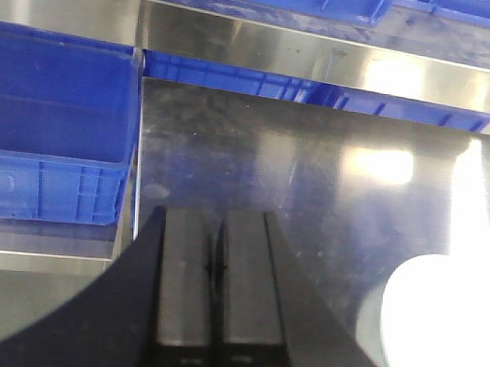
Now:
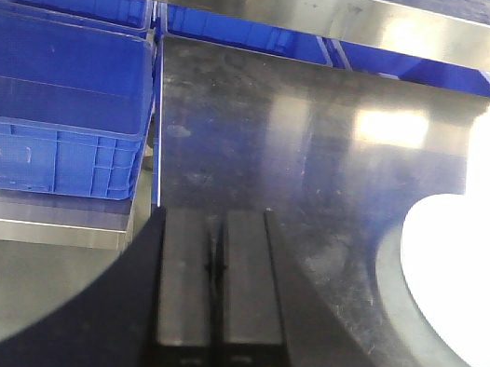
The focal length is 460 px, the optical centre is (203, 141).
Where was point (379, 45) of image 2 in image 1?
[362, 86]
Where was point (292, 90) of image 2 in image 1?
[276, 136]
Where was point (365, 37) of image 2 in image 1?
[349, 79]
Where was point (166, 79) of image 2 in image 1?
[145, 130]
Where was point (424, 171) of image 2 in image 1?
[407, 223]
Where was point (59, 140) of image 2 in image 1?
[42, 169]
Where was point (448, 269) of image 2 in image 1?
[427, 341]
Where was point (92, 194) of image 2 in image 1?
[77, 219]
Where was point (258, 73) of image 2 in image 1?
[241, 117]
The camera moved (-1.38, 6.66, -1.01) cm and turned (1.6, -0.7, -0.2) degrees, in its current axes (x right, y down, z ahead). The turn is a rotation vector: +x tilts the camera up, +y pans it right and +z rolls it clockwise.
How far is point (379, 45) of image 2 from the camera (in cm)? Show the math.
In image 1: (362, 86)
Lens distortion: small
Corrected for the turn = (362, 86) rotated by (-1.6, 0.7, 0.2) degrees = (368, 99)
Parallax in y = 99 - 45 = 54 px
Pixels from centre = 99 - 141 = -42 px
Depth = (focal length * move down - pixels from centre * move ahead) / parallax = (460 * 6.66 - (-42) * (-1.01)) / 54 = (3063.6 - 42.42) / 54 = 3021.18 / 54 = 55.9 cm
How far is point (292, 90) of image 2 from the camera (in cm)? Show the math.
In image 1: (276, 136)
Lens distortion: small
Corrected for the turn = (276, 136) rotated by (-1.6, 0.7, 0.2) degrees = (282, 149)
Parallax in y = 149 - 90 = 59 px
Pixels from centre = 149 - 141 = 8 px
Depth = (focal length * move down - pixels from centre * move ahead) / parallax = (460 * 6.66 - 8 * (-1.01)) / 59 = (3063.6 - (-8.08)) / 59 = 3071.68 / 59 = 52.1 cm
